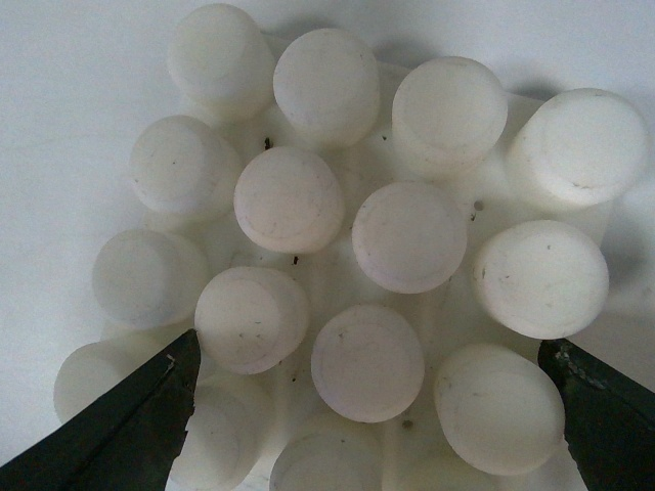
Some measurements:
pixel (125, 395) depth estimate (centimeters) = 8
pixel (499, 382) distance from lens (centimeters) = 8
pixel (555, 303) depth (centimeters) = 8
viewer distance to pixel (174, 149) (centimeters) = 10
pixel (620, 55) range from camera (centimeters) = 10
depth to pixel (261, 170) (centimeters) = 9
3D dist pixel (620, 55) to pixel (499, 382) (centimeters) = 9
